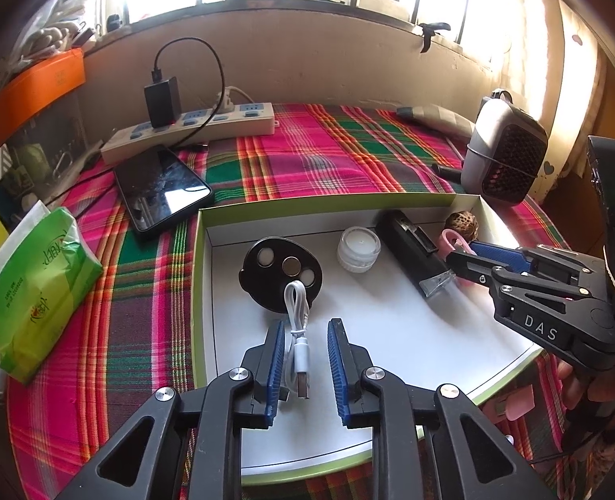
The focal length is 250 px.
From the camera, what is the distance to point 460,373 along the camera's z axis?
0.394 feet

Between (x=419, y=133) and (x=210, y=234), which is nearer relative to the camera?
(x=210, y=234)

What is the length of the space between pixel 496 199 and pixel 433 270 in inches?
7.76

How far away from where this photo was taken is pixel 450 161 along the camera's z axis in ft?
1.037

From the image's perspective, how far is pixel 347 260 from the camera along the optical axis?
6.20 inches

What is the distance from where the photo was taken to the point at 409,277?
6.47 inches

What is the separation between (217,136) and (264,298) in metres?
0.244

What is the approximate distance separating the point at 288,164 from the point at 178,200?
11.4 cm

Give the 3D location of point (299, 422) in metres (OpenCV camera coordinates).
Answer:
(-0.004, 0.086, 0.101)

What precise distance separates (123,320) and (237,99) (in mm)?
375

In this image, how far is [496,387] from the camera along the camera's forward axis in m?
0.084

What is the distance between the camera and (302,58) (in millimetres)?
354

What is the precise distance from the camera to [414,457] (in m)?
0.037

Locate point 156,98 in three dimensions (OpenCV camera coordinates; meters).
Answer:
(-0.194, -0.200, 0.228)

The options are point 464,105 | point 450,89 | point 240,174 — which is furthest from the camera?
point 464,105

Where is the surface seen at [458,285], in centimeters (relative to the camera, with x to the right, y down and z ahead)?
(11.8, 2.6, 16.4)

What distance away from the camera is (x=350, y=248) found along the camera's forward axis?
0.153 m

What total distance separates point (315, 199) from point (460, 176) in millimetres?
215

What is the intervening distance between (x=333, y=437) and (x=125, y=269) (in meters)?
0.179

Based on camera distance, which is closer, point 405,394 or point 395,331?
point 405,394

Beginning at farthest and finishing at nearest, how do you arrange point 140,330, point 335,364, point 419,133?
point 419,133
point 140,330
point 335,364

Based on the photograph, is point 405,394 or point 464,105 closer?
point 405,394

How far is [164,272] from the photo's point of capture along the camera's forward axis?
15.1 cm
